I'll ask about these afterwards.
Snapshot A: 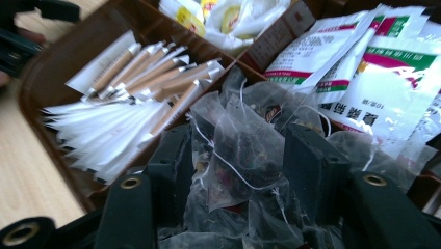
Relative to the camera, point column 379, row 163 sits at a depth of 10.8 centimetres.
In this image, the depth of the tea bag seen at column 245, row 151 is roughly 13.1 centimetres.
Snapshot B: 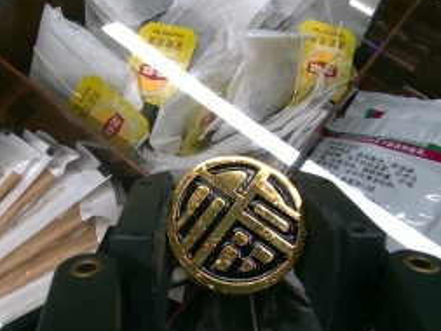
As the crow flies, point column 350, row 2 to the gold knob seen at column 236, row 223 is 12.3 centimetres.
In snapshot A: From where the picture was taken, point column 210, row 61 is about 15.4 centimetres away.
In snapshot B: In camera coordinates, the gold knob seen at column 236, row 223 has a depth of 8.5 centimetres.
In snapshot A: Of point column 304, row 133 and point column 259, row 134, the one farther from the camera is point column 259, row 134.
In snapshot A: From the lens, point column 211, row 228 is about 12.4 centimetres away.
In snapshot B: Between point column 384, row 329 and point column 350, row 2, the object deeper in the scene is point column 350, row 2.
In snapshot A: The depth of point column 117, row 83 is 18.7 centimetres.
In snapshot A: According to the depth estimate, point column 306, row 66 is 15.3 centimetres from the camera.
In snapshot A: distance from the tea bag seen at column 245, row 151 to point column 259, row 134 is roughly 1.3 centimetres
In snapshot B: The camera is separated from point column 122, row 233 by 7.0 centimetres.
